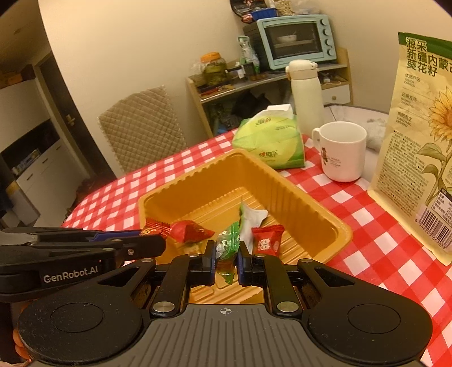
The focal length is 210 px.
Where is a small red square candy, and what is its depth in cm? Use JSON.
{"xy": [267, 240], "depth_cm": 25.2}
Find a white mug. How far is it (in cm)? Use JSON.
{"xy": [342, 150], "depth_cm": 28.3}
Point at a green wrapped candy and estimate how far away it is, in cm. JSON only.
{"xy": [227, 242], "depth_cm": 12.6}
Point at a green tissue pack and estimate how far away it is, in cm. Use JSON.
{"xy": [271, 138], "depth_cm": 37.2}
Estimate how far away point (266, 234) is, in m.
0.260
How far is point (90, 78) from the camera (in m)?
0.992
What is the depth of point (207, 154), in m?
0.556
